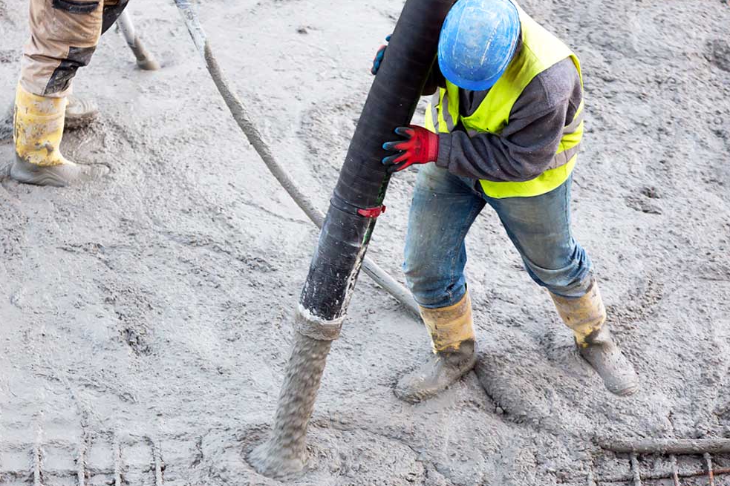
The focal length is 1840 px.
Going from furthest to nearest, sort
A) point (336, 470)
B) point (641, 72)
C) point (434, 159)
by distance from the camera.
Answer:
point (641, 72), point (336, 470), point (434, 159)

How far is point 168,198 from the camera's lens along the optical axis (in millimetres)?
7994

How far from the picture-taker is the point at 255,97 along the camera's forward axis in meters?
8.91

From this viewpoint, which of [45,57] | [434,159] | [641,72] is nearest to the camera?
[434,159]

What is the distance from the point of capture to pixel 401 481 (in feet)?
20.7

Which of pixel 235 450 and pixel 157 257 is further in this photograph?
pixel 157 257

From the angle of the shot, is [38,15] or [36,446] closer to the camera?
[36,446]

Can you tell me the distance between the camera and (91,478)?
6.09 meters

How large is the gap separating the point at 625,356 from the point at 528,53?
2.37 meters

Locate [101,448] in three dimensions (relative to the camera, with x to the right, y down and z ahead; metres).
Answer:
(-0.89, 0.69, 6.21)

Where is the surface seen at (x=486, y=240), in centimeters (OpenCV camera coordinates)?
(53, -1, 803)

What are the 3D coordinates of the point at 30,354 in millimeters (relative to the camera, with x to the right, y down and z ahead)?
(-1223, 407, 6713)

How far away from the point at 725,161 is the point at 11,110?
11.2ft

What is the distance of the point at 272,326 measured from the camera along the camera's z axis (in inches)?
281

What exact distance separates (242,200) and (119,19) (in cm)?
113

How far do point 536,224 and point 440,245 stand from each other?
1.21 feet

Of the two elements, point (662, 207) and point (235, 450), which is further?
point (662, 207)

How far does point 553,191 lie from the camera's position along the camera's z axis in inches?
225

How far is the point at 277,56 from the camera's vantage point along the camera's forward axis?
9.32 m

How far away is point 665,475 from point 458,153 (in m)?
1.91

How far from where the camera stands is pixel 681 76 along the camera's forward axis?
9.69m

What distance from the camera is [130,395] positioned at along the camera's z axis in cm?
653

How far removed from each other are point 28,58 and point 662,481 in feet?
10.1
